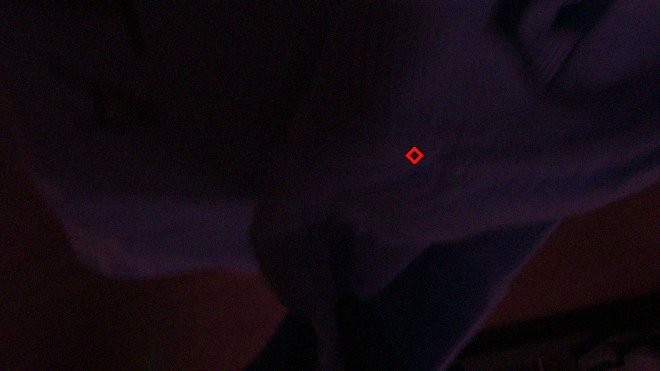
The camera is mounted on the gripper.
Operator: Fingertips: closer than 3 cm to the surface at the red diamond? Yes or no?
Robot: no
